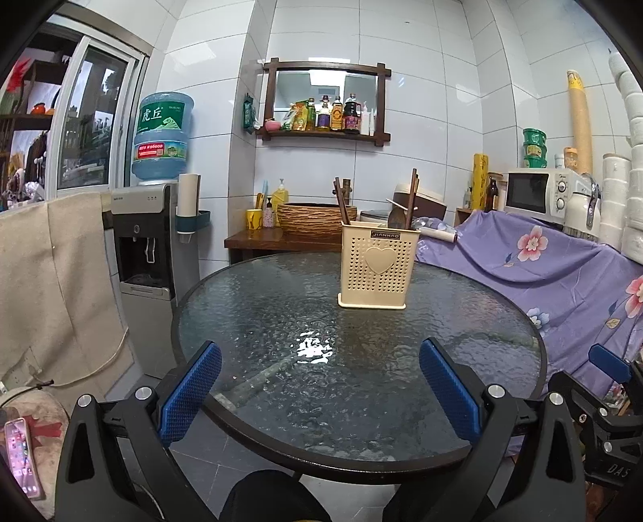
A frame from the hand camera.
> Calculate the distance from point (413, 449) to point (160, 188). In m, please. Round it. Reply in plain English.
The 3D distance between point (413, 449) and point (160, 188) comes to 0.99 m.
> Where along the depth axis is point (237, 135), counting from the camera? In m, please. Round it. Reply in plain English.
The camera's distance to point (237, 135) comes out to 1.01 m.
> how far point (299, 447) from point (353, 150)
In m, please. Round it. Reply in plain English.
Straight-line distance, point (299, 447) to point (353, 150): 1.45 m.
> Between point (237, 135) and point (229, 125), what's the distance? In m, please. Round it. Reply in plain English.
The real-world distance between point (237, 135) and point (229, 125) is approximately 0.09 m.
> What's the distance from my viewpoint to point (299, 447)? In m, please. Round it. Reply in plain English.
By my estimate, point (299, 447) is 0.18 m from the camera.
> Less than 2 m between the lens and point (353, 150)?
Yes
> Report the depth value at point (160, 188). In m, please. Round it. Reply in plain English.
By my estimate, point (160, 188) is 0.73 m from the camera.
